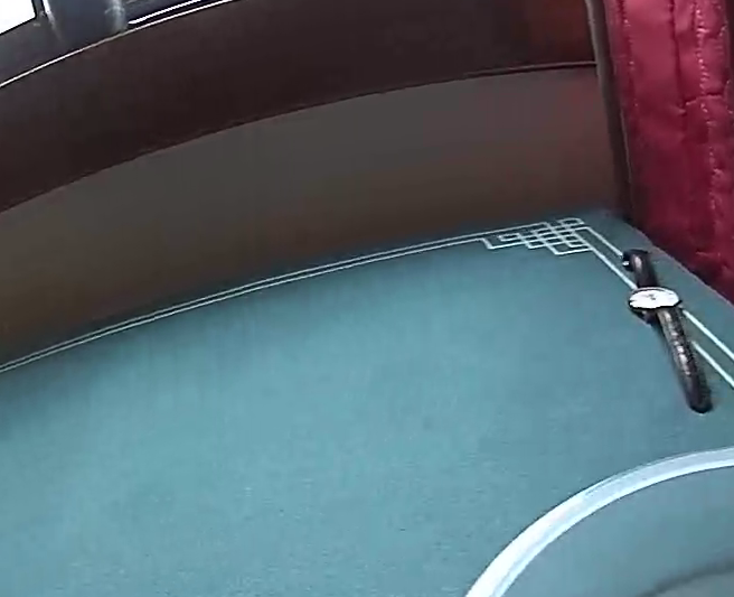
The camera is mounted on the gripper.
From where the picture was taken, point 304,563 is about 25.8 centimeters away.
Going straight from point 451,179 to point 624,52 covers 19.5 centimeters.
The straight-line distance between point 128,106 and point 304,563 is 45.7 centimeters.
